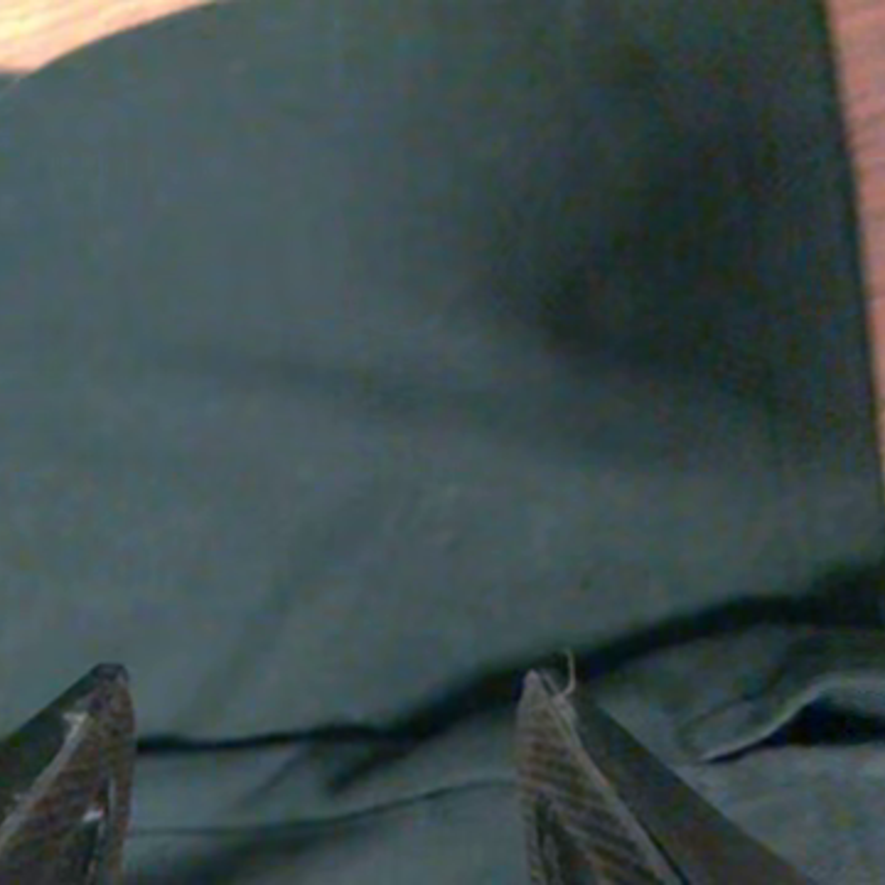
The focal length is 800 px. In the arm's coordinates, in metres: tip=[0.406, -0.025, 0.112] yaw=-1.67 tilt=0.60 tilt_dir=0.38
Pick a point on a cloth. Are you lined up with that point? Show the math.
Cloth: pixel (266, 357)
Spot straight below the gripper: (467, 615)
Gap right in the picture ≈ -0.057 m
Gap up in the picture ≈ 0.072 m
Picture right, in the arm's axes = (cos(yaw), sin(yaw)) = (cos(-1.67), sin(-1.67)) = (-0.099, -0.995)
Picture up, in the arm's axes = (-sin(yaw), cos(yaw)) = (0.995, -0.099)
Move = gap right × picture right + gap up × picture up = -0.057 × (-0.099, -0.995) + 0.072 × (0.995, -0.099) = (0.077, 0.050) m
Goal = tip + move = (0.406, -0.025) + (0.077, 0.050) = (0.483, 0.025) m
Length of the move = √(0.077² + 0.050²) = 0.092 m
Lined up (within 0.02 m)? 0.092 ≥ 0.02, so no
